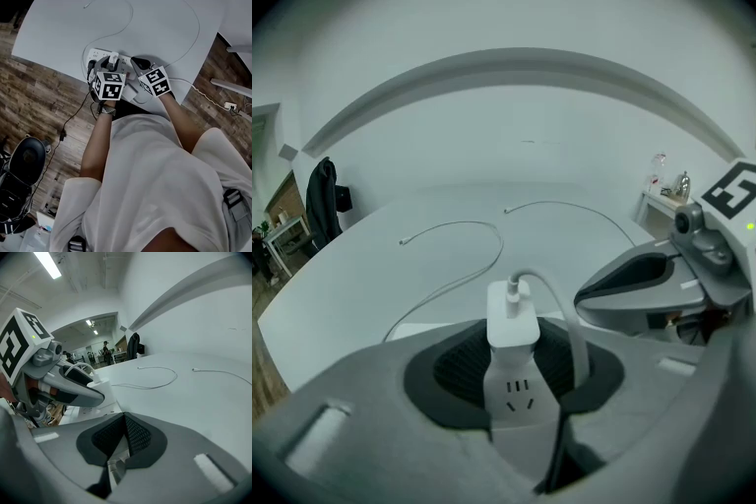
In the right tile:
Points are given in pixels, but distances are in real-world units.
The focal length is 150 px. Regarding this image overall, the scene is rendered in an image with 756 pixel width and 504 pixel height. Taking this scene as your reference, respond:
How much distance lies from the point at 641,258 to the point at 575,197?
0.527 m

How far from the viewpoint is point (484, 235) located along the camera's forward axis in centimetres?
33.3

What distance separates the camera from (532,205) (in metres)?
0.482

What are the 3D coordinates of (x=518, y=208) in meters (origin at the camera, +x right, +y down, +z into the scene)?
(0.045, -0.141, 0.462)

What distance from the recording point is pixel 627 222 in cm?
35.9

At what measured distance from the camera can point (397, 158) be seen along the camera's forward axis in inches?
34.89

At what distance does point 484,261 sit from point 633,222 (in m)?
0.446

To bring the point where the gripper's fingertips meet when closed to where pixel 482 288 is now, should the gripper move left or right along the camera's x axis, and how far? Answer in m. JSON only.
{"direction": "left", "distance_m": 0.045}

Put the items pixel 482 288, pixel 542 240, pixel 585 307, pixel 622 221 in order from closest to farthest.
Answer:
pixel 585 307 → pixel 482 288 → pixel 542 240 → pixel 622 221

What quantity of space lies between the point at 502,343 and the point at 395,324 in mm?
155

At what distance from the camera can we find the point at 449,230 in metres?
0.359

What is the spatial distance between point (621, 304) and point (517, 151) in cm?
96.5

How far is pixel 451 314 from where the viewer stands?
175 mm

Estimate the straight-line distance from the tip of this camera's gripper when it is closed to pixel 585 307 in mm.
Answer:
55

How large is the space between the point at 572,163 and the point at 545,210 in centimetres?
61.8

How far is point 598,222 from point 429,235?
45.2 centimetres

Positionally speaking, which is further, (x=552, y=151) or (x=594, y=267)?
(x=552, y=151)

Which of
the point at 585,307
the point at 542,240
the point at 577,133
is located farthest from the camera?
the point at 577,133

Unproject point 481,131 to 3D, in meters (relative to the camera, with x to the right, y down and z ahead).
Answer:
(-0.143, -0.732, 0.750)

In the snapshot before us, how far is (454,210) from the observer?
0.469 m

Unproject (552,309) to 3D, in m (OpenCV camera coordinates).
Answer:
(0.059, 0.073, 0.174)

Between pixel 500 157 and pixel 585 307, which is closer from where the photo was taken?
pixel 585 307

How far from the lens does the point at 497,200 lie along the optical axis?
1.766ft

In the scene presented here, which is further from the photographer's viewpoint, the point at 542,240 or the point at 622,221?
the point at 622,221

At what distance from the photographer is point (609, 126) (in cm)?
60.3

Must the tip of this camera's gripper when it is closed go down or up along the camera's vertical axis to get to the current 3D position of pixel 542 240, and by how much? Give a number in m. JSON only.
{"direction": "up", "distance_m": 0.076}

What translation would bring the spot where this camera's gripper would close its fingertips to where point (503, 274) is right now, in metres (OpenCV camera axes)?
(-0.015, -0.017, 0.121)
